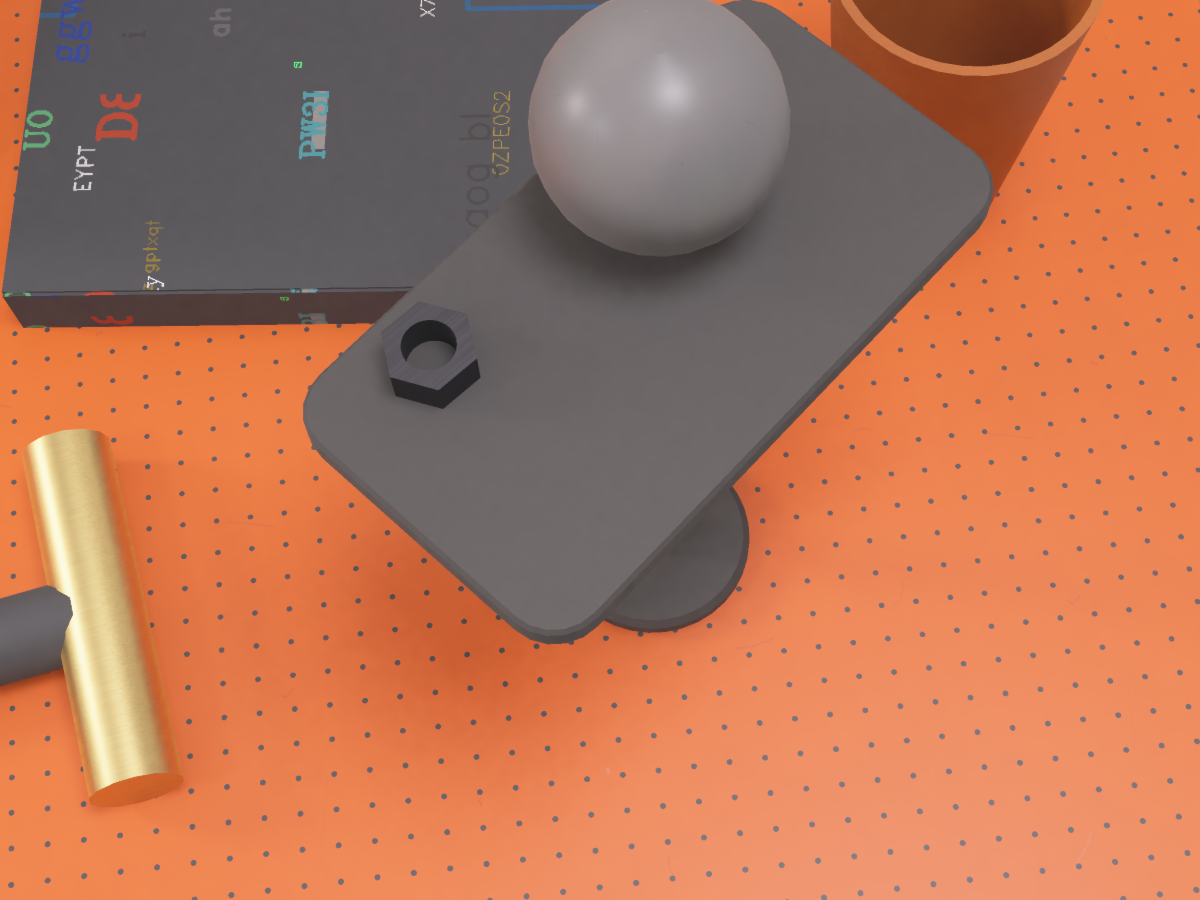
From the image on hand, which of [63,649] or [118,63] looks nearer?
[63,649]

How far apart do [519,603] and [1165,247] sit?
0.310m

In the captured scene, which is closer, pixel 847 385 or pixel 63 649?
pixel 63 649

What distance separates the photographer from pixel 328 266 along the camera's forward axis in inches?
23.05

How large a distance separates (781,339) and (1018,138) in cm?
17.2

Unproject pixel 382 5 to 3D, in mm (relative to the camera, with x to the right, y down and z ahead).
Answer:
(-73, -148, 624)

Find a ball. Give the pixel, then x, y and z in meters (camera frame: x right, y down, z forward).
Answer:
(659, 125), at (0.012, -0.066, 0.378)

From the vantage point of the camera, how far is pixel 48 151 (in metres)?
0.604

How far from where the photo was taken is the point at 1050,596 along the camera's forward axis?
22.13 inches

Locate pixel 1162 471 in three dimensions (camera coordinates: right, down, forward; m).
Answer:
(0.174, 0.007, 0.577)

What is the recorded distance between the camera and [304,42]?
2.030 ft

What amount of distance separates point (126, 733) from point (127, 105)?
211 millimetres

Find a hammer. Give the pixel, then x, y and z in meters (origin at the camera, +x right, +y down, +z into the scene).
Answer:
[92,621], at (-0.146, 0.049, 0.537)

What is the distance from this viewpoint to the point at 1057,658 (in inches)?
21.84

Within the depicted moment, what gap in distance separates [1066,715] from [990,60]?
0.206 meters

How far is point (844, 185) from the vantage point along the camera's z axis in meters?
0.432

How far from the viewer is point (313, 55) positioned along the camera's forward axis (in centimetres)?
61.7

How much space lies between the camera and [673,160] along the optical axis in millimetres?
380
